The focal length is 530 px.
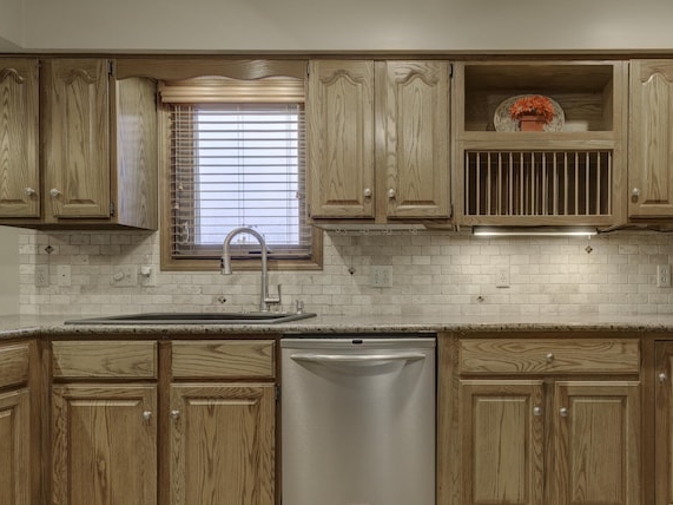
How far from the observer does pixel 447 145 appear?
7.87 ft

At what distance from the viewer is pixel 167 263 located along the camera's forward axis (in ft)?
9.14

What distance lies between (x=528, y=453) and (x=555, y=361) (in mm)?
383

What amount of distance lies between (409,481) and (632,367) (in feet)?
3.28

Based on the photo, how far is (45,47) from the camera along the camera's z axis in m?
2.44

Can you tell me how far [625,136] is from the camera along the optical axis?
2.37 metres

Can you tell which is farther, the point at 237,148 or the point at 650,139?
the point at 237,148

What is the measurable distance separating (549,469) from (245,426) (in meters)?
1.23

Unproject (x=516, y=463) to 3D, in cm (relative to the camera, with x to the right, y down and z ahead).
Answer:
(72, 84, 210)

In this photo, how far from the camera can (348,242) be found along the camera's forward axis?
275 centimetres

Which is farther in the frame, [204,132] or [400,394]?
[204,132]

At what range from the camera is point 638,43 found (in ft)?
7.84

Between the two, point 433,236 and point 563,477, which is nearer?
point 563,477

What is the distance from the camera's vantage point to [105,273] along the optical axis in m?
2.80

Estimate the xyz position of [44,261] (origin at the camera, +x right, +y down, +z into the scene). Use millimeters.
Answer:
(-1529, 46, 2792)

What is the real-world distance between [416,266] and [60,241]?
1.87 meters

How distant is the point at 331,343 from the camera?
211cm

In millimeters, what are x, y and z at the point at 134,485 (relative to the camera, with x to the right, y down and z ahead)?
(-805, 931, 2127)

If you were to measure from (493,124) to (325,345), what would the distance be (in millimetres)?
1477

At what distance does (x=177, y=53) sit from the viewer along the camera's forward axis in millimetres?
2482

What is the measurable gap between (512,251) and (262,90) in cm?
154
